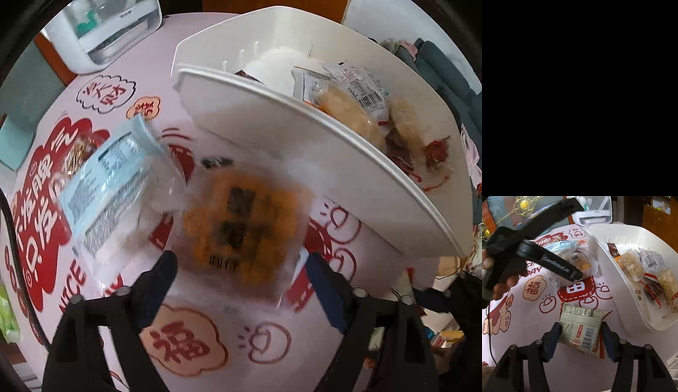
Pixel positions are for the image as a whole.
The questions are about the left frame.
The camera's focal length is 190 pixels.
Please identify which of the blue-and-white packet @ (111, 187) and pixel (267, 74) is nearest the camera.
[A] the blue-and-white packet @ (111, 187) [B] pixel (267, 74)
[A] the blue-and-white packet @ (111, 187)
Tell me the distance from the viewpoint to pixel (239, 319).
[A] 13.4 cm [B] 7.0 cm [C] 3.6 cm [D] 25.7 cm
[A] 13.4 cm
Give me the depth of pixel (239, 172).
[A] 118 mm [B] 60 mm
[A] 118 mm
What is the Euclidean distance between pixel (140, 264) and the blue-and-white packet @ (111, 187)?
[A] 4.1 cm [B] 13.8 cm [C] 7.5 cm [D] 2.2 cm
[C] 7.5 cm
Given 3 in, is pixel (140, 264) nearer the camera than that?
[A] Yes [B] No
[B] No
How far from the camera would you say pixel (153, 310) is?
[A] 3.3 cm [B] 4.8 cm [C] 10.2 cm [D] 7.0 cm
[D] 7.0 cm
